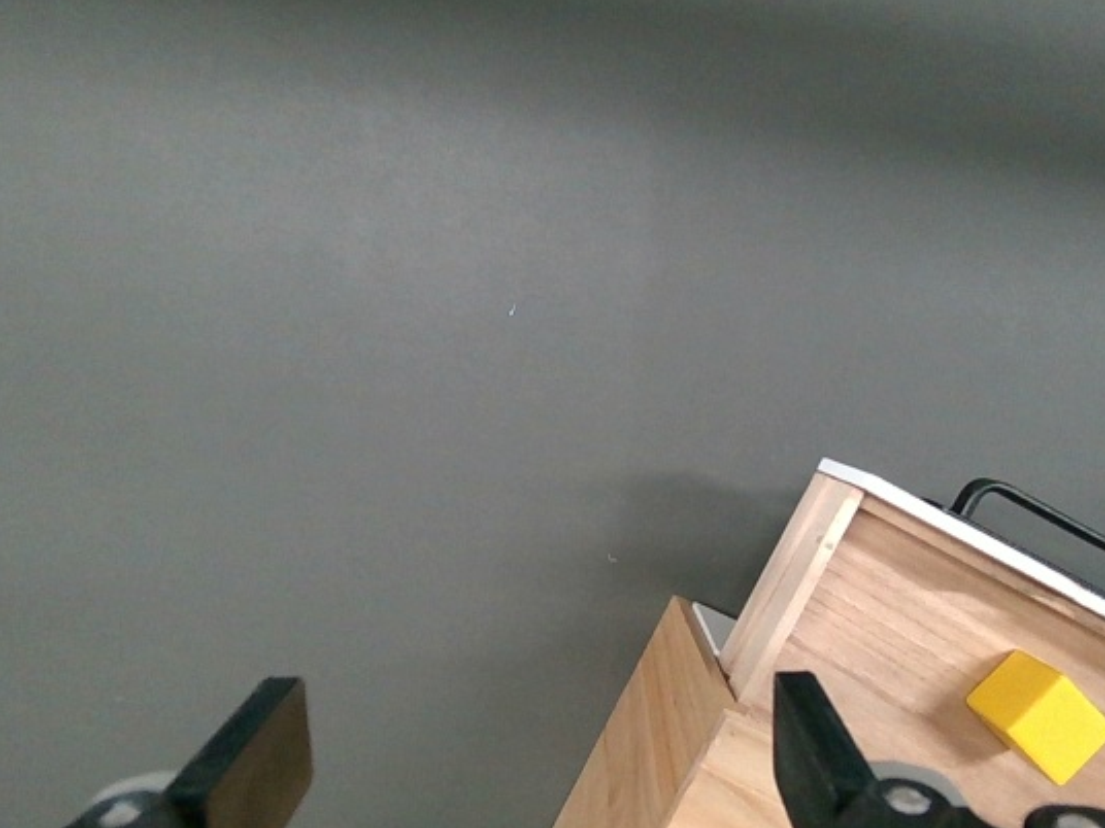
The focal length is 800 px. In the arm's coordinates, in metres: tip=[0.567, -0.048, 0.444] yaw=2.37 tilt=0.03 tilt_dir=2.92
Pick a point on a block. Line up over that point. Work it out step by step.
Block: at (1040, 713)
Where the gripper would land: (568, 463)
Error right in the picture: about 0.281 m
Error up in the picture: about -0.138 m
Picture right, in the arm's axes = (cos(yaw), sin(yaw)) = (cos(2.37), sin(2.37)) = (-0.717, 0.697)
Picture up, in the arm's axes = (-sin(yaw), cos(yaw)) = (-0.697, -0.717)
Move = error right * picture right + error up * picture up = 0.281 * (-0.717, 0.697) + (-0.138) * (-0.697, -0.717) = (-0.105, 0.295) m
Target = tip + move = (0.567, -0.048) + (-0.105, 0.295) = (0.462, 0.247) m
Distance to move = sqrt((-0.105)^2 + 0.295^2) = 0.313 m
Already lined up (within 0.02 m)? 0.313 >= 0.02, so no
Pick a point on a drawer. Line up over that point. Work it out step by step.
Drawer: at (897, 604)
Where the gripper would land: (568, 463)
Error right in the picture: about 0.209 m
Error up in the picture: about -0.080 m
Picture right, in the arm's axes = (cos(yaw), sin(yaw)) = (cos(2.37), sin(2.37)) = (-0.717, 0.697)
Picture up, in the arm's axes = (-sin(yaw), cos(yaw)) = (-0.697, -0.717)
Move = error right * picture right + error up * picture up = 0.209 * (-0.717, 0.697) + (-0.080) * (-0.697, -0.717) = (-0.094, 0.203) m
Target = tip + move = (0.567, -0.048) + (-0.094, 0.203) = (0.473, 0.155) m
Distance to move = sqrt((-0.094)^2 + 0.203^2) = 0.224 m
Already lined up (within 0.02 m)? 0.224 >= 0.02, so no
